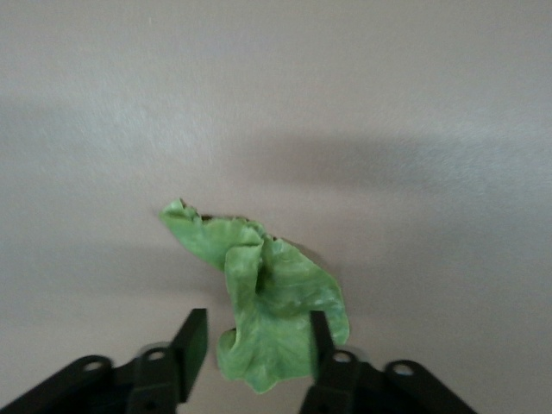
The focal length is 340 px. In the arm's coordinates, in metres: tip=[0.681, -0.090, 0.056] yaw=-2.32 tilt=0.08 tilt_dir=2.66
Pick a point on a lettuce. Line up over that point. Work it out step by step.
Lettuce: pixel (274, 285)
Where the gripper would land: (260, 297)
Error right in the image ≈ 0.009 m
Error up in the image ≈ 0.008 m
Image right, in the arm's axes = (cos(yaw), sin(yaw)) = (cos(-2.32), sin(-2.32)) = (-0.681, -0.732)
Image up, in the arm's axes = (-sin(yaw), cos(yaw)) = (0.732, -0.681)
Move = error right × image right + error up × image up = 0.009 × (-0.681, -0.732) + 0.008 × (0.732, -0.681) = (0.000, -0.012) m
Goal = tip + move = (0.681, -0.090) + (0.000, -0.012) = (0.681, -0.102) m
Length of the move = √(0.000² + (-0.012)²) = 0.012 m
Lined up already (within 0.02 m)? 0.012 < 0.02, so yes
